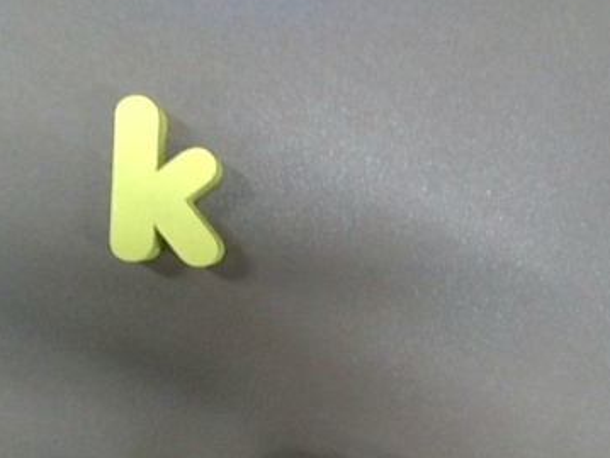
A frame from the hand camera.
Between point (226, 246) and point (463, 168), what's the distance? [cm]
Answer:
5.4 cm
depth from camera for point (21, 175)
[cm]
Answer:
14.8 cm
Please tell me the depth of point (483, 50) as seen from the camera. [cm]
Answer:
14.5 cm
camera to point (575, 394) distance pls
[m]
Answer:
0.141 m
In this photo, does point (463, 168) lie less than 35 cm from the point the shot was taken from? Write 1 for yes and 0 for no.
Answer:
1
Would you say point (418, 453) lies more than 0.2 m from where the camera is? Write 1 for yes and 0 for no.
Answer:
0
